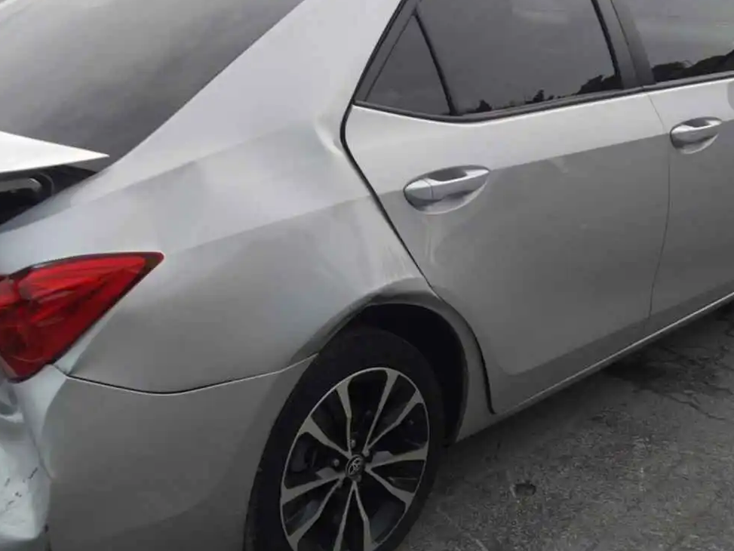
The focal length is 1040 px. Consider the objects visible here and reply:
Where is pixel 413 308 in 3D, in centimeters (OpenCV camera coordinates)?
(11, 8, 262)

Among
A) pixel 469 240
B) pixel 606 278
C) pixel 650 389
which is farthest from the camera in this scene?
pixel 650 389

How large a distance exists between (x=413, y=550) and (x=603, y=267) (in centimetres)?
101

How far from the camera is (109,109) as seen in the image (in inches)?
94.5

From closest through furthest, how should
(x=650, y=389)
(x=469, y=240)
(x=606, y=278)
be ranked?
1. (x=469, y=240)
2. (x=606, y=278)
3. (x=650, y=389)

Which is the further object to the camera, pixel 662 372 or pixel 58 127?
pixel 662 372

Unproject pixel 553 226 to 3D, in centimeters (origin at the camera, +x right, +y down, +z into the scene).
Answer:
(52, -13, 293)

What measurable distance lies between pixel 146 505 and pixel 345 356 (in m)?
0.59

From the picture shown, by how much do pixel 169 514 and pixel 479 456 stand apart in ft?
4.64

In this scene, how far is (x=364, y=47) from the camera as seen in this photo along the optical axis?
2.62 metres

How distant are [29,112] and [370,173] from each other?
0.84 metres

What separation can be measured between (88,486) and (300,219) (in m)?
0.74

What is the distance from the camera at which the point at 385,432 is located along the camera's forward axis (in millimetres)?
2645

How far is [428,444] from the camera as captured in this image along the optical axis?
278cm

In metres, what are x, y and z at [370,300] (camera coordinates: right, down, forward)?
(0.01, 0.06, 2.43)

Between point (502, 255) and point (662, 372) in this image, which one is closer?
point (502, 255)

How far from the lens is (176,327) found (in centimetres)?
210

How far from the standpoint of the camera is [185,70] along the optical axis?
2.46m

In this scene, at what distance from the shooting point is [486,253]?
2.75 metres

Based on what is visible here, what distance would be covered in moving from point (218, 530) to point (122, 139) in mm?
899

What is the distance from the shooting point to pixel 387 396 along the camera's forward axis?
261cm

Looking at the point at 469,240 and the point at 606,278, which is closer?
the point at 469,240

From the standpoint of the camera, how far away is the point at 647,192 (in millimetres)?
3231
